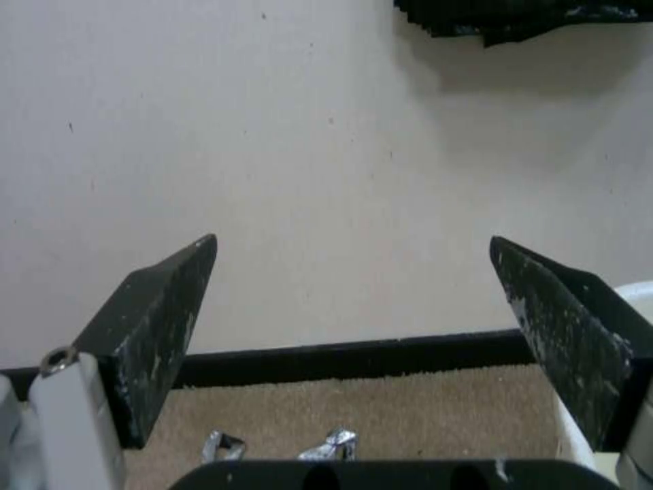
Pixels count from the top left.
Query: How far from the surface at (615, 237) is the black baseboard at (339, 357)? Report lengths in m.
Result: 0.439 meters.
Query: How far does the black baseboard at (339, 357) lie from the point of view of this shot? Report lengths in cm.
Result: 56.7 centimeters.
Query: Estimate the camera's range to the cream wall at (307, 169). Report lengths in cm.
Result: 44.7 centimeters.
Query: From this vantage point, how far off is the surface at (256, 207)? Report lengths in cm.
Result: 46.9 centimeters.
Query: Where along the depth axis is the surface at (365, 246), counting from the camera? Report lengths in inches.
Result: 19.5 inches.
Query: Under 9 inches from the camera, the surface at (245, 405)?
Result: No.
